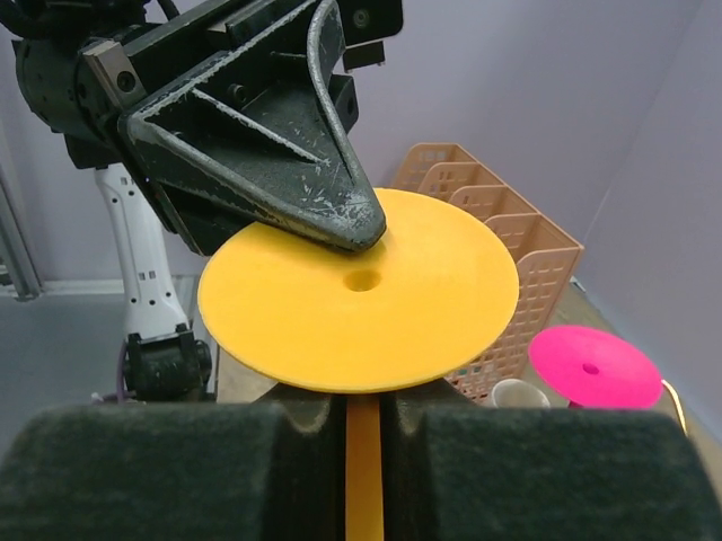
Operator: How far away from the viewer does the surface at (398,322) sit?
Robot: I'd say 3.8 in.
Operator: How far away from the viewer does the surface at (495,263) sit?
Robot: I'd say 4.2 in.
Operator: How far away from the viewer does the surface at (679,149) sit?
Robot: I'd say 28.4 in.
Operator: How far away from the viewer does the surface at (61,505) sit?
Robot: I'd say 1.2 in.
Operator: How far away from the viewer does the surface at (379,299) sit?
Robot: I'd say 4.0 in.
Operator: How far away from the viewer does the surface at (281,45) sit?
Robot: I'd say 6.4 in.
